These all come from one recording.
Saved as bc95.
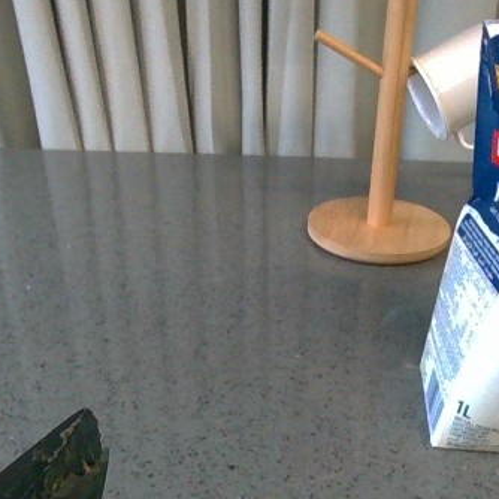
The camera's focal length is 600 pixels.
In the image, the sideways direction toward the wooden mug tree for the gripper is right.
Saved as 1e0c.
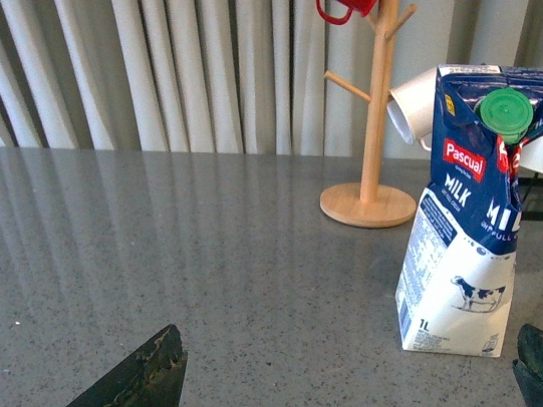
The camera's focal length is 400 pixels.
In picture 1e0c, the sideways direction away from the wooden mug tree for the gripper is left.
